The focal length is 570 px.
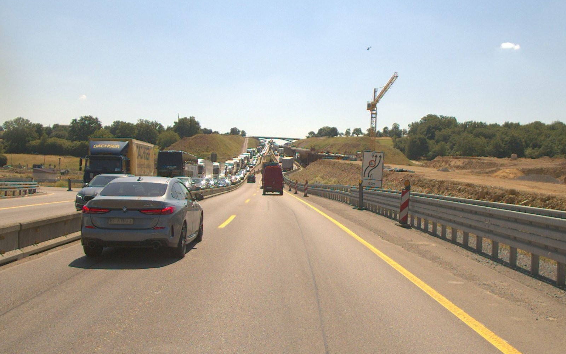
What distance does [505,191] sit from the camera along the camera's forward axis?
32.5 m

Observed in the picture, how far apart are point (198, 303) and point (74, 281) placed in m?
2.20

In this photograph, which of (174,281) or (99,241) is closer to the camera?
(174,281)

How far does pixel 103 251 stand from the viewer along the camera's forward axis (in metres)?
8.72

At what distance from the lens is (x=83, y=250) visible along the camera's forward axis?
8714 mm

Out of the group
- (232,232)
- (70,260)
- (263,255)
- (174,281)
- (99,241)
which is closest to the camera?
(174,281)

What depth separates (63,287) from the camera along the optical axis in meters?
7.60

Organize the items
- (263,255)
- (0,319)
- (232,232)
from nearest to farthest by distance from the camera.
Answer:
(0,319) < (263,255) < (232,232)

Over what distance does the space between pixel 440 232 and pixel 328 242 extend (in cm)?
496

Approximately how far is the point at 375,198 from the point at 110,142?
16.7m

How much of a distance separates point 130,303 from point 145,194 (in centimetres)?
276

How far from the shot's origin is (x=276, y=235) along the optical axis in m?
14.6

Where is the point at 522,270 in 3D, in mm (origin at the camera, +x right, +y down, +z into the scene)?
(4232, 1581, 10096)

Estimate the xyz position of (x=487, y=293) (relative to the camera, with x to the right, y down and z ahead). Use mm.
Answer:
(2760, 1503, 7699)

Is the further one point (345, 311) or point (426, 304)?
point (426, 304)

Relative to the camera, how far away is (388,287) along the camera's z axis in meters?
7.90

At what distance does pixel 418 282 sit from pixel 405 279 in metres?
0.22

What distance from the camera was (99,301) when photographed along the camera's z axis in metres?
6.83

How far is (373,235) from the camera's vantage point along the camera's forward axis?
15336mm

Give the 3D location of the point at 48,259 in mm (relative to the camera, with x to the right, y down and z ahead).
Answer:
(-4106, 1371, 10078)

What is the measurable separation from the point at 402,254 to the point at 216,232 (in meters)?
5.32

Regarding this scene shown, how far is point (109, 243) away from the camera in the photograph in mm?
8708
